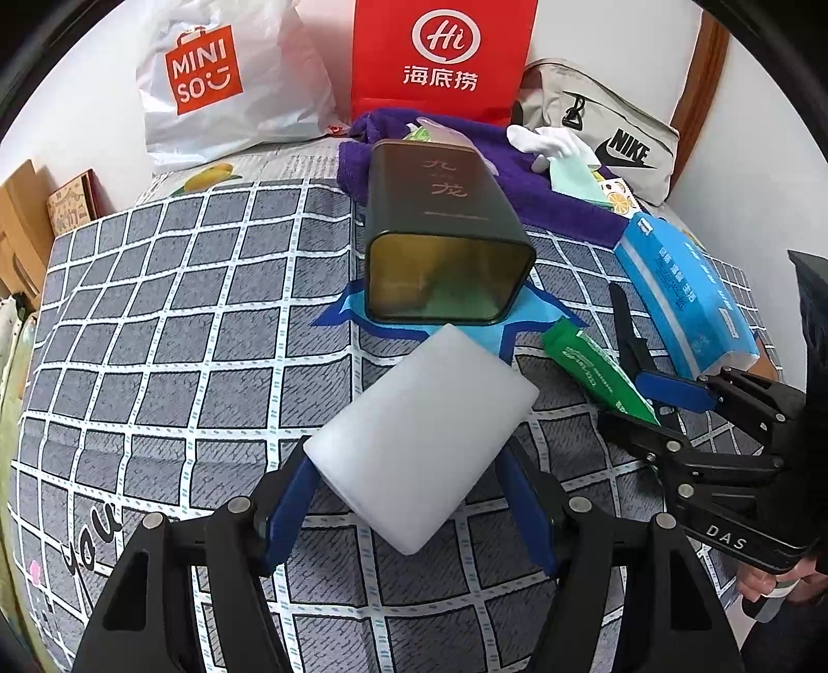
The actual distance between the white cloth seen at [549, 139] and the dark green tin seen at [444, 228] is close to 258 mm.
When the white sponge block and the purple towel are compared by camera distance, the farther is the purple towel.
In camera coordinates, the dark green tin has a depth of 129 mm.
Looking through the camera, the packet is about 150 mm away.
